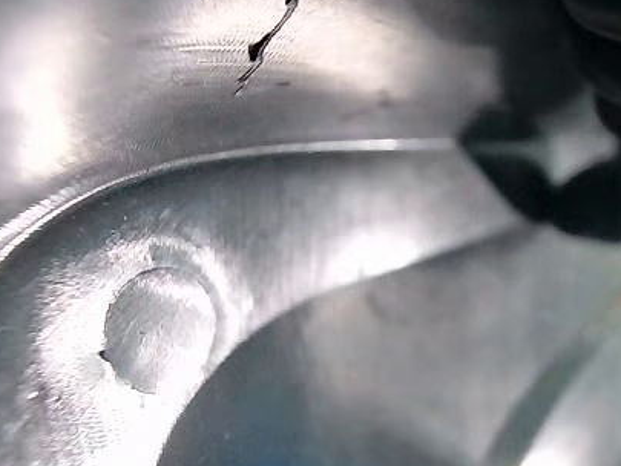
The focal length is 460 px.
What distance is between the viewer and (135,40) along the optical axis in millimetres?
58

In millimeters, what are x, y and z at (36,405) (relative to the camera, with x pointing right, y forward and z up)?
(-35, 63, -22)

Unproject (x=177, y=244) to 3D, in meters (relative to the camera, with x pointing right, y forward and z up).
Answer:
(-0.018, 0.068, -0.002)

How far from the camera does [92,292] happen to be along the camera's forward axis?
0.07 meters

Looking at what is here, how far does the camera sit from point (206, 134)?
0.230 ft

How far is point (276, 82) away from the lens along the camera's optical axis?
0.08 metres

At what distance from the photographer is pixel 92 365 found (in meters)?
0.07

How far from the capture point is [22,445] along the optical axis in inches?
2.42

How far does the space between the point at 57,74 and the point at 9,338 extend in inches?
1.26

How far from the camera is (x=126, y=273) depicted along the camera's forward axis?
0.216 feet

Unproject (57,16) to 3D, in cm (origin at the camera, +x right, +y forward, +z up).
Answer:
(-2.6, 5.4, 2.2)

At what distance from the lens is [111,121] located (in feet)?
0.20

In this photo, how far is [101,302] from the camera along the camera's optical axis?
2.56 inches
